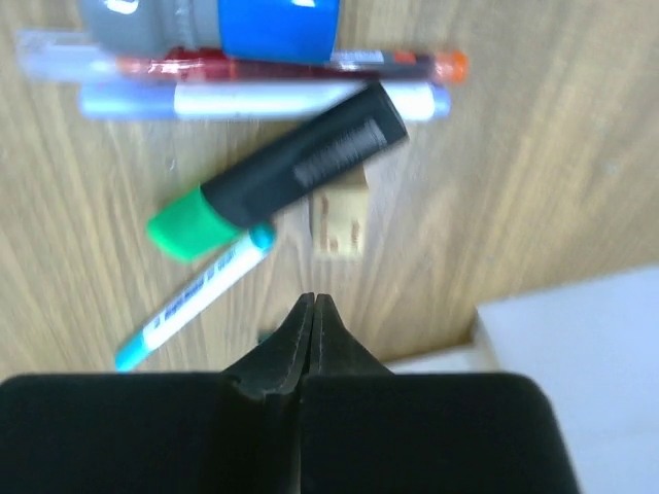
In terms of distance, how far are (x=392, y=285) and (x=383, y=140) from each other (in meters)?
0.094

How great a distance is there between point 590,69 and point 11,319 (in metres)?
0.281

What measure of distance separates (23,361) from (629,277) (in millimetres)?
331

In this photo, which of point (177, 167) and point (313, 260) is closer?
point (177, 167)

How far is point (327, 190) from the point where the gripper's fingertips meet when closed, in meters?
0.042

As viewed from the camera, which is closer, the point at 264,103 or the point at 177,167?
the point at 264,103

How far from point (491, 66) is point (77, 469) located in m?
0.157

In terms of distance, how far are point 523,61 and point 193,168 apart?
5.04 inches

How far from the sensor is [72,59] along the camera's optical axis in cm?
12.5

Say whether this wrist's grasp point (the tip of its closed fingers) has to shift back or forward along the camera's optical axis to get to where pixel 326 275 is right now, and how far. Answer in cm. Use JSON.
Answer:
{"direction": "forward", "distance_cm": 4.8}

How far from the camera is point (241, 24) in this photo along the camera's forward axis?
10.5 centimetres

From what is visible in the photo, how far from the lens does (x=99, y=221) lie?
17.1 cm

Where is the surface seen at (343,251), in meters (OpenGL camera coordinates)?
(0.005, -0.001, -0.172)

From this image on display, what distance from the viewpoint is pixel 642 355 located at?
6.91 inches

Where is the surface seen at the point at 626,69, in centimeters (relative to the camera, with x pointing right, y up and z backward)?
(10.7, 6.5, -14.5)

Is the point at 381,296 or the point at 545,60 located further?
the point at 381,296

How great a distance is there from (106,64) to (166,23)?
37 millimetres

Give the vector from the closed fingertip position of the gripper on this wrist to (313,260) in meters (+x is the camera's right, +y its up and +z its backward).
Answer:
(-0.003, 0.014, -0.042)

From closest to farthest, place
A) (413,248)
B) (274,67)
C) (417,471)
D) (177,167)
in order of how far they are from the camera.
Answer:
(417,471), (274,67), (177,167), (413,248)

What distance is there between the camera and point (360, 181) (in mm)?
154

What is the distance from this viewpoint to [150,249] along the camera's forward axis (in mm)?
181

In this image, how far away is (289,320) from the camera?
0.114 m

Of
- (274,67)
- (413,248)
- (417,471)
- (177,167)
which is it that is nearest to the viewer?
(417,471)

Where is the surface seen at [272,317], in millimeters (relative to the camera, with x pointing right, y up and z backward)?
(-31, -36, -212)

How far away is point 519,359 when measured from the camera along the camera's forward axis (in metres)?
0.189

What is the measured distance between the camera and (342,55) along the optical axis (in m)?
0.130

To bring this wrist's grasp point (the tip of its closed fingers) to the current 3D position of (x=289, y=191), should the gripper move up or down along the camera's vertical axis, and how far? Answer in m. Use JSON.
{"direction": "up", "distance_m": 0.040}
